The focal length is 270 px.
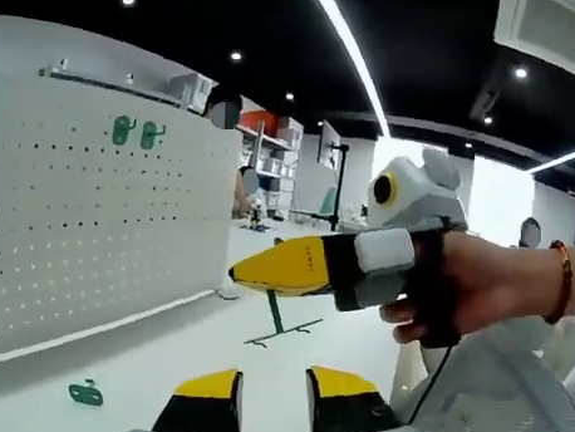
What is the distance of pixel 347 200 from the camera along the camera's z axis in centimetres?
550.3

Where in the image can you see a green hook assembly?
[275, 312]

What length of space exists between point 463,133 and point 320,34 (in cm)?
316.6

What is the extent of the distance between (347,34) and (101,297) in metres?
2.675

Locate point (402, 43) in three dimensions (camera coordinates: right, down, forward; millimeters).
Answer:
(1377, -2076, 2446)

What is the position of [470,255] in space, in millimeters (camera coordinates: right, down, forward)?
(128, 23, 151)

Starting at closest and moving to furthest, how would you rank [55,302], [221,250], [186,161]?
[55,302]
[186,161]
[221,250]

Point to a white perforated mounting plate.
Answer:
(38, 240)

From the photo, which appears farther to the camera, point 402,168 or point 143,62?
point 143,62

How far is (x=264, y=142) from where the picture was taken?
4.353 metres

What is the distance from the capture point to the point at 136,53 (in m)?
2.317

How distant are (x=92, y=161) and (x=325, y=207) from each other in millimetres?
2034

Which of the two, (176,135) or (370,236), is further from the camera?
(176,135)

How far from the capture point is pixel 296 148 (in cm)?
506.8

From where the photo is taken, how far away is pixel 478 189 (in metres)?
4.379

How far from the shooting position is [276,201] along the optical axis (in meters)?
4.838

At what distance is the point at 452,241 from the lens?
0.156 metres

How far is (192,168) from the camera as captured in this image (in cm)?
46.5

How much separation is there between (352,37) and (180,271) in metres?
2.567
